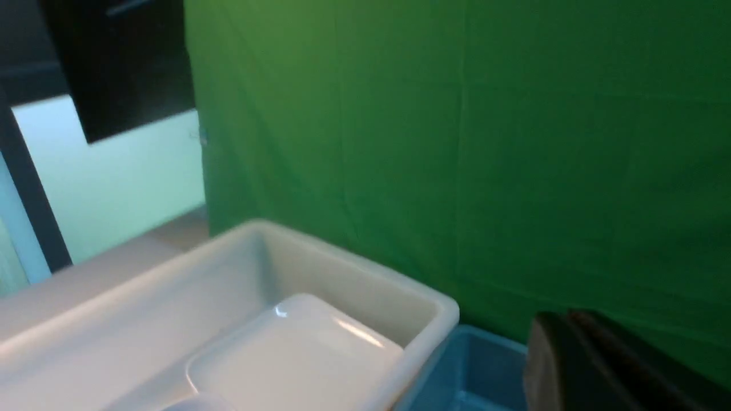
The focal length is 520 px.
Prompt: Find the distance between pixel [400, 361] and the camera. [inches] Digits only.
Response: 23.3

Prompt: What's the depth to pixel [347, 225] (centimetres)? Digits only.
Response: 79.3

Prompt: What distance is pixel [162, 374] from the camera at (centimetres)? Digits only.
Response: 76.2

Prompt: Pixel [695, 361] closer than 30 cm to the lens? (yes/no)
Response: no

